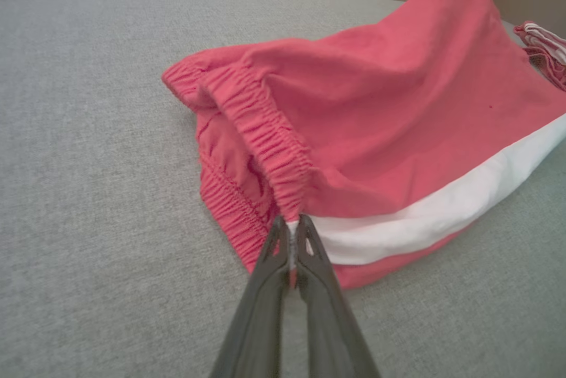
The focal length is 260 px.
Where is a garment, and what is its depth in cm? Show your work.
Position in the image: (377, 127)
Edge pixels: (353, 28), (428, 253)
Size in pixels = √((428 - 353)² + (253 - 28)²) = 237 px
Physical size ≈ 13.8 cm
Depth = focal length × physical size / size in pixels = 260 × 13.8 / 237 = 15.1 cm
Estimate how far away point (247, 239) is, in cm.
11.9
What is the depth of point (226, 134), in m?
0.12
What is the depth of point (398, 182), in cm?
14.4
